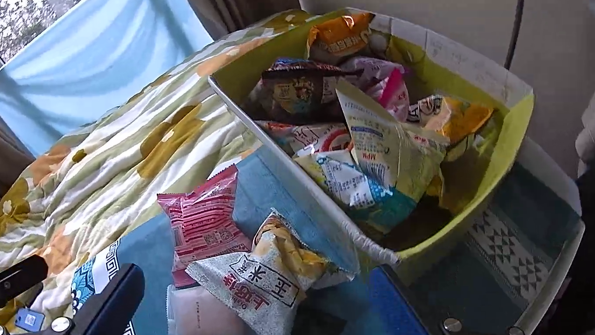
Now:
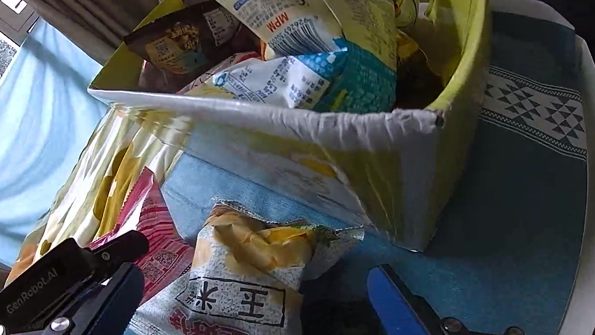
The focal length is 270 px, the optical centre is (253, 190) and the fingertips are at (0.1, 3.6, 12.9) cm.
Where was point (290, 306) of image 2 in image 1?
[298, 298]
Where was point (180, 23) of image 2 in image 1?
[304, 78]
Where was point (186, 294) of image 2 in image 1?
[238, 266]
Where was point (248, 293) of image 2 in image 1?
[280, 282]
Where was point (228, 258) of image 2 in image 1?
[277, 258]
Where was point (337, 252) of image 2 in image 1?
[335, 280]
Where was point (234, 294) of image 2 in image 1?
[273, 279]
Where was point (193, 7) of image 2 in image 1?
[319, 70]
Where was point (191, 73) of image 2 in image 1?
[294, 115]
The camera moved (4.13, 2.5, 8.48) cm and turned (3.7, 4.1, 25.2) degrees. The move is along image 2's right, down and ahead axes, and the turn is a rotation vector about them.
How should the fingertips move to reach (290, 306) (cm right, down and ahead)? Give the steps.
Match in image 1: (298, 298)
Lens distortion: too large to triangulate
Depth by eye ≈ 12.3 cm
Right of the camera ≈ 1.8 cm
Down from the camera ≈ 5.7 cm
From the fingertips = (right, down, depth) - fingertips = (1.8, 5.7, 12.3) - (0.1, 3.6, 12.9) = (1.7, 2.1, -0.6) cm
Would closing now pinch that exact spot? maybe
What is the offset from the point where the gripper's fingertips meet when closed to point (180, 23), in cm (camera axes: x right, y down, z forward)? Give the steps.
Match in image 1: (304, 78)
Lens distortion: too large to triangulate
Depth by eye ≈ 17.3 cm
Right of the camera ≈ -5.6 cm
Down from the camera ≈ -12.8 cm
From the fingertips = (right, down, depth) - fingertips = (-5.6, -12.8, 17.3) - (0.1, 3.6, 12.9) = (-5.7, -16.4, 4.4) cm
Would closing now pinch that exact spot? no
